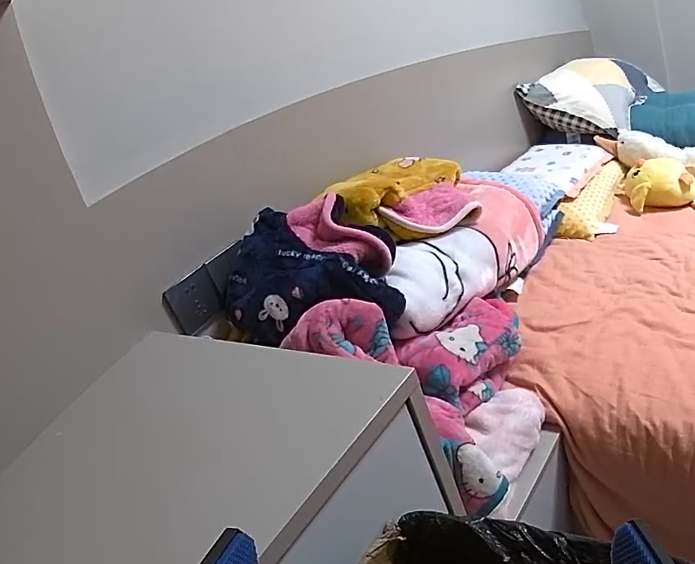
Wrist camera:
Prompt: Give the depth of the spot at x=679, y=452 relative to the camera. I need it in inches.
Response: 22.2 in

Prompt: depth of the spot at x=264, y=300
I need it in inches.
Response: 28.4 in

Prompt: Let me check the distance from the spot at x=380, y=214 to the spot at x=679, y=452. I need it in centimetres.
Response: 59.8 cm

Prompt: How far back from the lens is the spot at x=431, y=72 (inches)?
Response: 49.3 in

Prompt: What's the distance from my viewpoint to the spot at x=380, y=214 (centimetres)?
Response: 84.9 cm

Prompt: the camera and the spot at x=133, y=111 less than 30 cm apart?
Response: No

